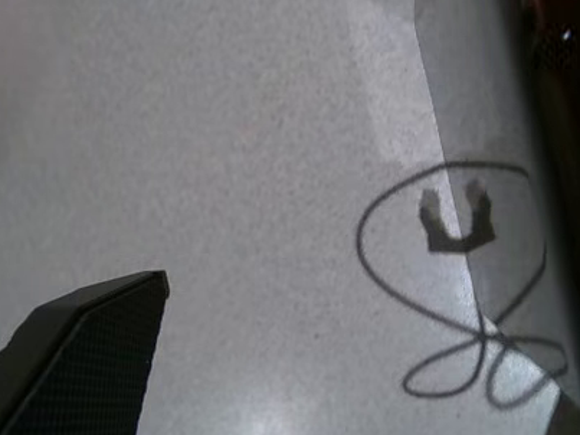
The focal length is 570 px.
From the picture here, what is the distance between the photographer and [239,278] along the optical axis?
0.566 metres

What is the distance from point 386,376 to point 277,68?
12.23 inches

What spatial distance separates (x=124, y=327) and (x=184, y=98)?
0.522 meters

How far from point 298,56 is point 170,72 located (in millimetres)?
143

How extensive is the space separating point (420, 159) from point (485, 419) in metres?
0.239

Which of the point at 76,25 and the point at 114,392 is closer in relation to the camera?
the point at 114,392

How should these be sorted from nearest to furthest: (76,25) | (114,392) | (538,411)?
(114,392) → (538,411) → (76,25)

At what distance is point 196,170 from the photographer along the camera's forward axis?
586mm

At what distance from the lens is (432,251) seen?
0.495 m

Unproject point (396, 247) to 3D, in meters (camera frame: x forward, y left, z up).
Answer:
(0.508, -0.097, -0.027)

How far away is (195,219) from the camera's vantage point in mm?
586

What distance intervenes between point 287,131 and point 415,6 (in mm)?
163

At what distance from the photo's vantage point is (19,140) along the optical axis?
681mm

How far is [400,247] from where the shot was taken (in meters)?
0.506

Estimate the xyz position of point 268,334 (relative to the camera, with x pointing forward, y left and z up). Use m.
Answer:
(0.556, 0.020, -0.116)

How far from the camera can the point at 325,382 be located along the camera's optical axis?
0.535 meters

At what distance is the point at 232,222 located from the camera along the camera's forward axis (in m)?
0.569

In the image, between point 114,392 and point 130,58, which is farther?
point 130,58

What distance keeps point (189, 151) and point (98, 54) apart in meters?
0.160

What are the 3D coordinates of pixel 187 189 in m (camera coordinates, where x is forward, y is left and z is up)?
(0.590, 0.103, 0.028)

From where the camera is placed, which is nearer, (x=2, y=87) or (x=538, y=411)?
(x=538, y=411)

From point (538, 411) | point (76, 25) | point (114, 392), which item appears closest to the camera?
point (114, 392)

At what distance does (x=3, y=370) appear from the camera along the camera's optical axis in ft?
0.251
